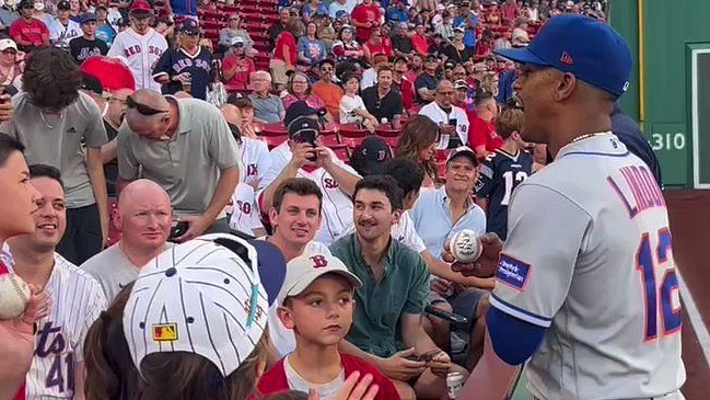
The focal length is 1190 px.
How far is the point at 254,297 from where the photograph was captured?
234cm

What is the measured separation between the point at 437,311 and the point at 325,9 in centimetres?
1957

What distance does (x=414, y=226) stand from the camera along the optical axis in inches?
300

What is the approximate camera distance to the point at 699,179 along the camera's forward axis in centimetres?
2972

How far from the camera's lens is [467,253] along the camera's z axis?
14.8ft

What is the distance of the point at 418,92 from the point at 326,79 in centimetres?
128

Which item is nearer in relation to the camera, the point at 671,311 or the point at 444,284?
the point at 671,311

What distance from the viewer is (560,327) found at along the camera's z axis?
2.74 m

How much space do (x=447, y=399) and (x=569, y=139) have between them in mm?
2174

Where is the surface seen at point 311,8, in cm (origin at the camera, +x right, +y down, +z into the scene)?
(-89, -390, 2429)

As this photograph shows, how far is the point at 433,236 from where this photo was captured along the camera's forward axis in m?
7.78

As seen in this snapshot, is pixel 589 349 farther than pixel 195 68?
No

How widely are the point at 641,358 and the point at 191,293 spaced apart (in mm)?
1092

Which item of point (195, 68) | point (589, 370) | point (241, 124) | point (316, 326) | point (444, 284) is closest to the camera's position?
point (589, 370)

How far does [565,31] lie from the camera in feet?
9.24

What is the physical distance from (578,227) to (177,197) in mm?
4341

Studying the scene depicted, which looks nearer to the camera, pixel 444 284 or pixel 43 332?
pixel 43 332

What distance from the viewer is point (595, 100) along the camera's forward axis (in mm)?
2836

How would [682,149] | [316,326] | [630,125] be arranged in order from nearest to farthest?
[316,326] → [630,125] → [682,149]

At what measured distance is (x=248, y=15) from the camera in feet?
81.6

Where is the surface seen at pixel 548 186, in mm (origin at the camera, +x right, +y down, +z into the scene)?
(432, -29, 2639)

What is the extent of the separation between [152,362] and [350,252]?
10.9 ft

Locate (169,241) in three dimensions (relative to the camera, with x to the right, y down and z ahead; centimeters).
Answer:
(-82, 18, 533)
